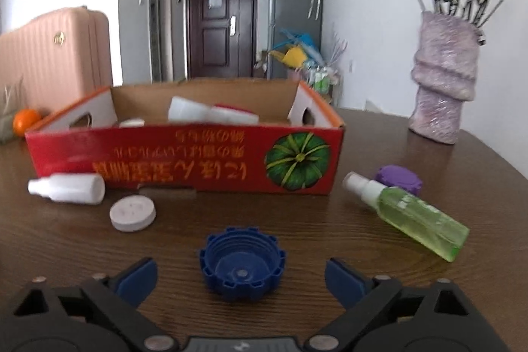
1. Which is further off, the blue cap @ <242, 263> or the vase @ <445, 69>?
vase
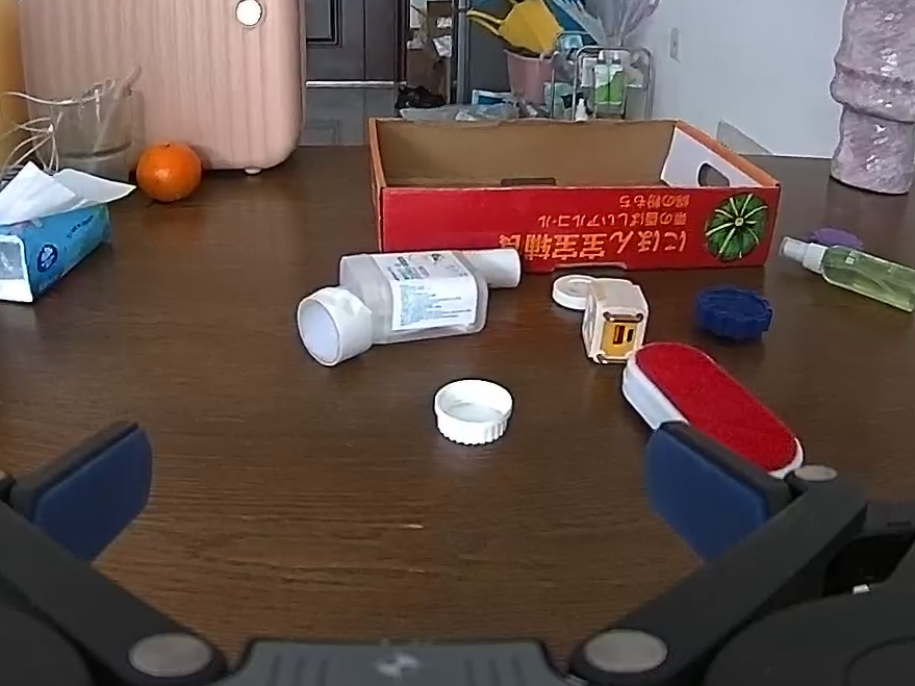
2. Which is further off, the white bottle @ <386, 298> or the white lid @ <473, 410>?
white bottle
